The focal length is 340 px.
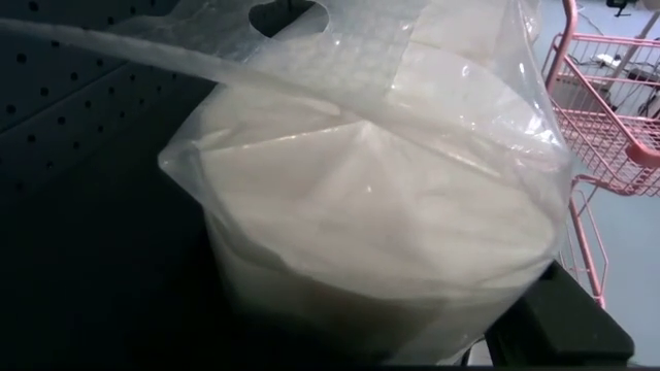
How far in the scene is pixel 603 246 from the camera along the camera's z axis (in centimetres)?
134.2

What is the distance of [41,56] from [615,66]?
3.227 metres

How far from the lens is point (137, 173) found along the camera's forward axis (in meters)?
0.279

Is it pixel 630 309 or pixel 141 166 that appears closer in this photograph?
pixel 141 166

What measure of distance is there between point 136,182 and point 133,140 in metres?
0.054

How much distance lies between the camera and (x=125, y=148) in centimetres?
29.7

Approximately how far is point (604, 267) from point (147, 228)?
1.608 m

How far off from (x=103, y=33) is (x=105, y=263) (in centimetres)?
19.0

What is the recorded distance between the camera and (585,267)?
4.179 ft

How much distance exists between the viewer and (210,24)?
37.8cm

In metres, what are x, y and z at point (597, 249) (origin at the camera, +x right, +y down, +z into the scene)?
(1.073, 0.217, 1.340)

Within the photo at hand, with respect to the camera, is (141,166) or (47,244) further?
(141,166)

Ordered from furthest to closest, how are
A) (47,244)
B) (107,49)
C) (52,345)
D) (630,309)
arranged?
(630,309) → (107,49) → (47,244) → (52,345)

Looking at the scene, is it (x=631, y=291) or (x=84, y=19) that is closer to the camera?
(x=84, y=19)

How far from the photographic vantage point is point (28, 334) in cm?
19.2

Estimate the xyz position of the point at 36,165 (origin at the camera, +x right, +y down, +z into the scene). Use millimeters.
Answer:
(-220, -23, 256)

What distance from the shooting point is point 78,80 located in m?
0.267

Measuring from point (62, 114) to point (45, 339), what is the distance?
167 millimetres

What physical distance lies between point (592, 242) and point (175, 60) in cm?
162.2

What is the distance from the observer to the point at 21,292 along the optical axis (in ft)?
0.682

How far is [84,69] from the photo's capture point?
269 millimetres

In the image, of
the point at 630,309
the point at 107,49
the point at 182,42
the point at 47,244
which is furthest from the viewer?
the point at 630,309

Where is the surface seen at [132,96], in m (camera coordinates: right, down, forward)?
(-0.182, -0.092, 0.316)
